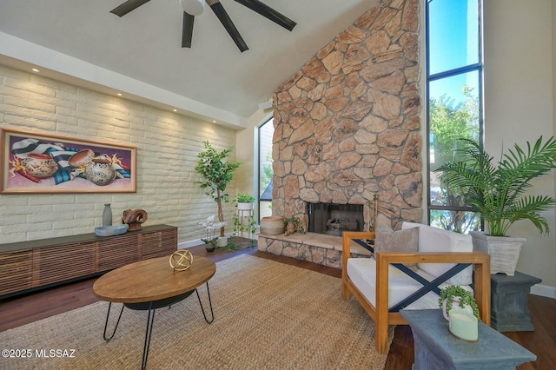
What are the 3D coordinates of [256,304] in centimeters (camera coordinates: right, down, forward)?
(-21, 118, 217)

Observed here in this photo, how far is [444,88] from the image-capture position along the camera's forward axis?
10.3 ft

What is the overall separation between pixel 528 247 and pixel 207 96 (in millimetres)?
5019

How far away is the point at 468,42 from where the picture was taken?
2.98 meters

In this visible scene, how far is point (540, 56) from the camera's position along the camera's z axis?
92.5 inches

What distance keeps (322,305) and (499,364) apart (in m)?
1.39

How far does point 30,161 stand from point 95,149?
662 mm

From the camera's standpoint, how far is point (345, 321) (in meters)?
1.89

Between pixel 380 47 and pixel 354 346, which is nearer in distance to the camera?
pixel 354 346

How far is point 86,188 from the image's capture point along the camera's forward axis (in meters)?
3.13

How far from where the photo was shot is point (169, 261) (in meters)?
1.94

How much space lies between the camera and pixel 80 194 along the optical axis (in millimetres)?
3088

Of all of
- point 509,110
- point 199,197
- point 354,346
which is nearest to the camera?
point 354,346

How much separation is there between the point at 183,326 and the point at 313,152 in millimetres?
3118

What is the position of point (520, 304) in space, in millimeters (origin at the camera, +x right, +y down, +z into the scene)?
(2033, 1000, 1846)

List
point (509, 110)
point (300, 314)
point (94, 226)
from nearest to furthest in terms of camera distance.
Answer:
point (300, 314) → point (509, 110) → point (94, 226)

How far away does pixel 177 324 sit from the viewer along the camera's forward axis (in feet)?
6.12

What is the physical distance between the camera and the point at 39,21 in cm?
239

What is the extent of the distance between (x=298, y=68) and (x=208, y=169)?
2601 millimetres

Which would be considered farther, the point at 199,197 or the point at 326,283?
the point at 199,197

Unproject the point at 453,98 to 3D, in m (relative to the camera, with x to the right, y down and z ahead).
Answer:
(2.43, -1.20, 3.05)

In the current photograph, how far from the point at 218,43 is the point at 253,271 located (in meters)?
3.38

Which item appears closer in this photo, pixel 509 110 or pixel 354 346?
pixel 354 346
